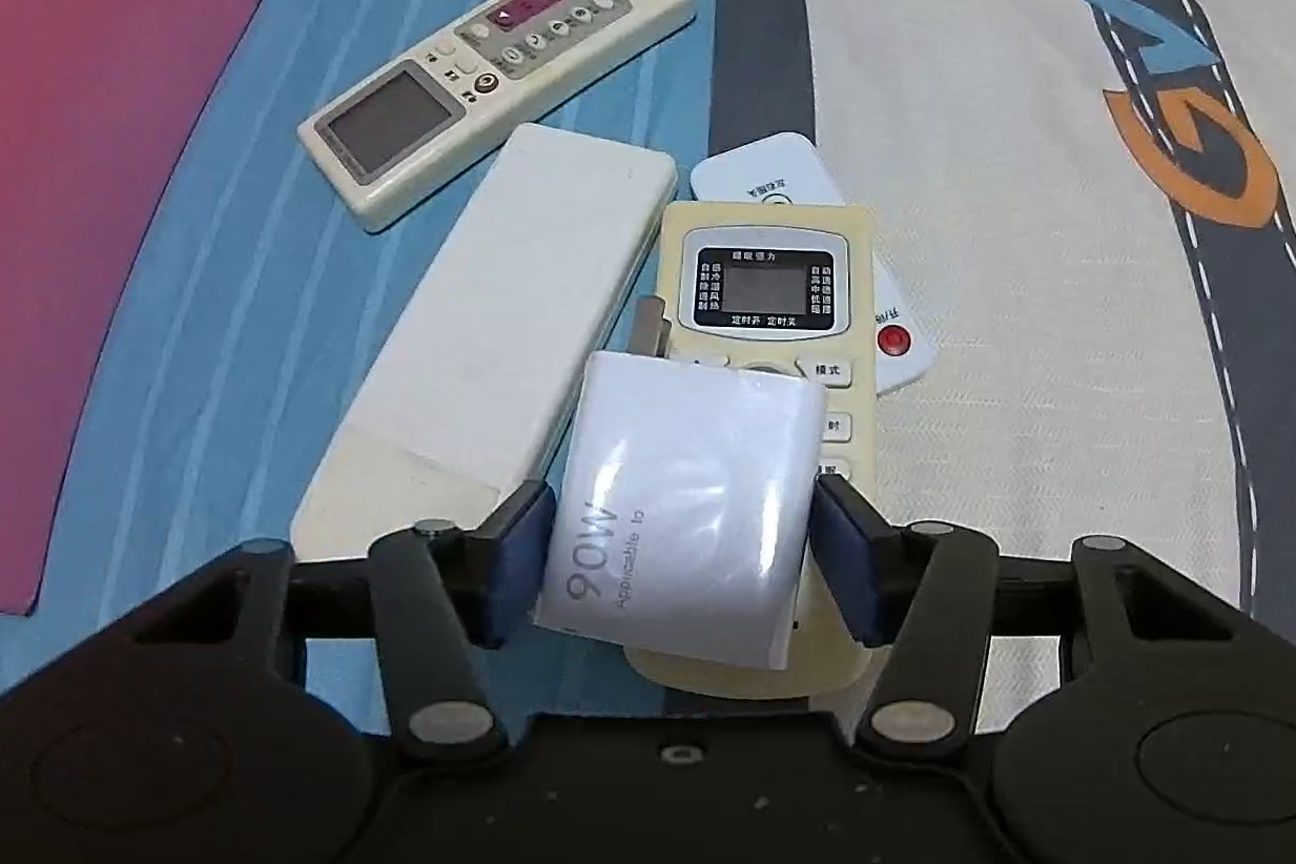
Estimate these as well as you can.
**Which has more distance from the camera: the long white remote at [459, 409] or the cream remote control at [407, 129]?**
The cream remote control is the farther one.

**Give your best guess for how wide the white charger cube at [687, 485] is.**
About 1.6 in.

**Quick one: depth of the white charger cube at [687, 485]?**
About 5.0 in.

